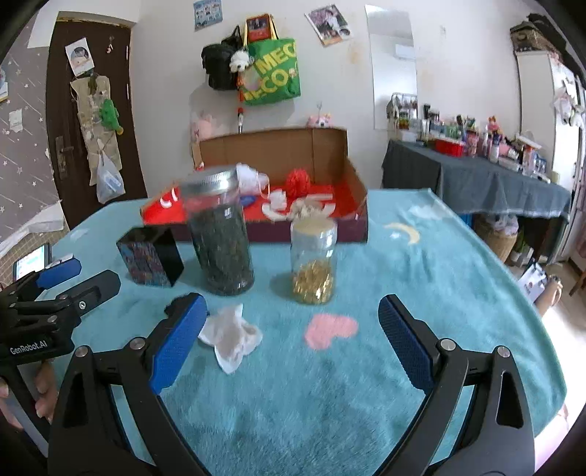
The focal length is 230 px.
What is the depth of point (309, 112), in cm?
121.6
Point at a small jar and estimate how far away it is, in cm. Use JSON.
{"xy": [314, 235], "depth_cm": 18.0}
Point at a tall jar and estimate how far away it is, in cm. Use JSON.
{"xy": [210, 197], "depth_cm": 17.9}
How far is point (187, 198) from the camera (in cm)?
17.9
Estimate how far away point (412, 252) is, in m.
0.273
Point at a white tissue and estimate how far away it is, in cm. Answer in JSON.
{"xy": [233, 338], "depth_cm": 16.9}
